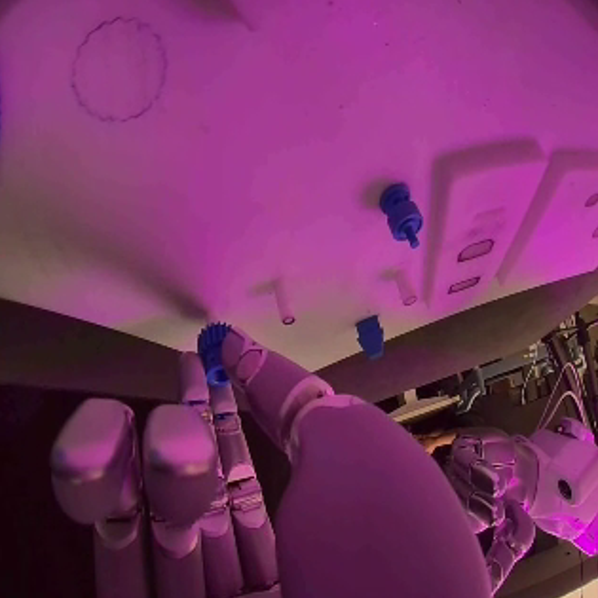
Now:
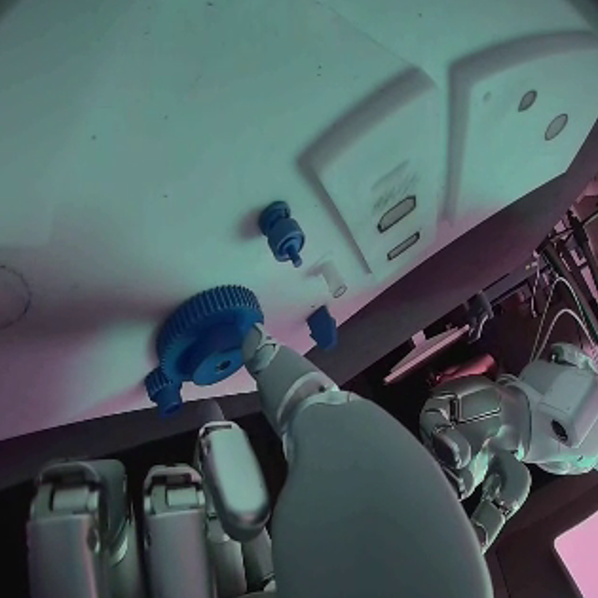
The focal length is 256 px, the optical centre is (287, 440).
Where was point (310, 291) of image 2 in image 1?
[378, 293]
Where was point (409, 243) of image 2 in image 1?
[468, 284]
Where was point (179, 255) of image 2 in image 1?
[310, 178]
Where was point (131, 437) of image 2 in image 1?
[138, 387]
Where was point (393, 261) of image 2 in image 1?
[450, 296]
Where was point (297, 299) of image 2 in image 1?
[364, 296]
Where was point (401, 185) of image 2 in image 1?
[491, 226]
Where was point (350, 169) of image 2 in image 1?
[470, 191]
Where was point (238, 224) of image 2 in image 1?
[366, 187]
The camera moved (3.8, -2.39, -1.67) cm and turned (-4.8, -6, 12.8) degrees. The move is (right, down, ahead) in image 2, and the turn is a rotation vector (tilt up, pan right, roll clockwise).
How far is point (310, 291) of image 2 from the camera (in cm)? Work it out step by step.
Same point in image 1: (378, 293)
Lens distortion: too large to triangulate
Depth by eye ≈ 15.4 cm
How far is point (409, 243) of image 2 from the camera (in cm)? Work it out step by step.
Same point in image 1: (468, 284)
Lens distortion: too large to triangulate
Depth by eye ≈ 13.5 cm
